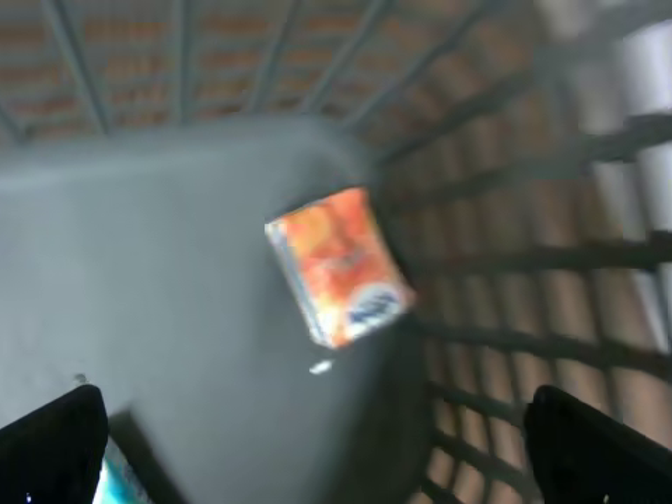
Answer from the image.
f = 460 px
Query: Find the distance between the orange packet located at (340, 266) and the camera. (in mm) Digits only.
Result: 236
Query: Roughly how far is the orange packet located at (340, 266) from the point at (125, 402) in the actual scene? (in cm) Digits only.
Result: 12.8
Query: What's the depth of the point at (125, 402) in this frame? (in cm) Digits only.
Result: 22.2
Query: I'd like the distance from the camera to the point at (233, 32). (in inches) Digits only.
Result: 6.3
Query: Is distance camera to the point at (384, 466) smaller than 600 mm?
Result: Yes.
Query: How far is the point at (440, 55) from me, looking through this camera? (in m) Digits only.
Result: 0.187
